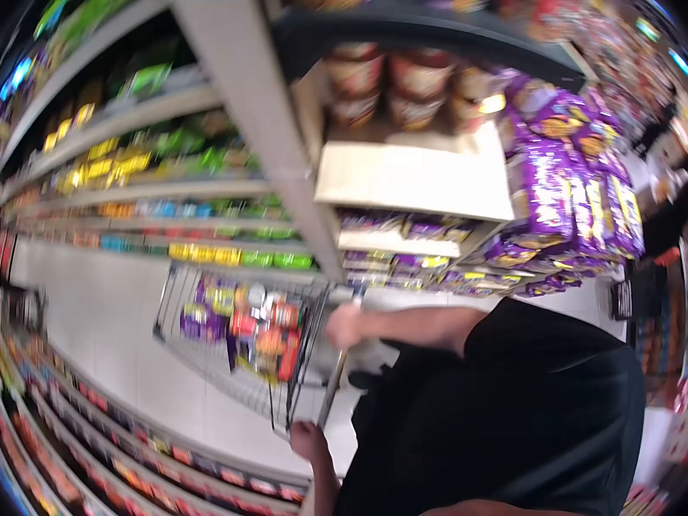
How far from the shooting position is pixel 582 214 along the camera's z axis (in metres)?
0.41

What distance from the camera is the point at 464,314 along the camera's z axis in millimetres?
383

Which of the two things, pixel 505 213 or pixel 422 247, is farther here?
pixel 422 247

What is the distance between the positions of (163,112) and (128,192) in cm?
56.2

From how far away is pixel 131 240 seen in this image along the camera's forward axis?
130.2 centimetres

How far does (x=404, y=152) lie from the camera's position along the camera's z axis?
0.56 meters

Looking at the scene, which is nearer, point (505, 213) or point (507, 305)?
point (507, 305)

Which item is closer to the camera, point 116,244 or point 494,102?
point 494,102

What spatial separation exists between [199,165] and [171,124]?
0.16 meters

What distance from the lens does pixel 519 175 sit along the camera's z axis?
1.579ft

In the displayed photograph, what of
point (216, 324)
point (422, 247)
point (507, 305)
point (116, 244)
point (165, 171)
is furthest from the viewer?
point (116, 244)

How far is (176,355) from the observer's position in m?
0.85

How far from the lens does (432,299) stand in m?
1.53

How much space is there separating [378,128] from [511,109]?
336 millimetres

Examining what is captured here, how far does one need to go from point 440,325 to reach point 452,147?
0.42 metres

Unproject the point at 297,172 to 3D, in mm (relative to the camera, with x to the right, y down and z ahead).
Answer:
(-84, -156, 460)

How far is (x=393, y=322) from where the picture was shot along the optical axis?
0.54 m

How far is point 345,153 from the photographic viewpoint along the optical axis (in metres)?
0.56

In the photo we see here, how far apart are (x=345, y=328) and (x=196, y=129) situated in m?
0.58

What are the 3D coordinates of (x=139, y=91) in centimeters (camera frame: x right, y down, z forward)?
(-38.2, -31.4, 30.8)

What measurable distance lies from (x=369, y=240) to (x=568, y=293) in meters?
0.94

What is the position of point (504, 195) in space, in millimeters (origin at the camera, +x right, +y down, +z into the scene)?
(367, -143, 515)

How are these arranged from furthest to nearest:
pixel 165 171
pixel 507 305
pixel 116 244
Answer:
1. pixel 116 244
2. pixel 165 171
3. pixel 507 305
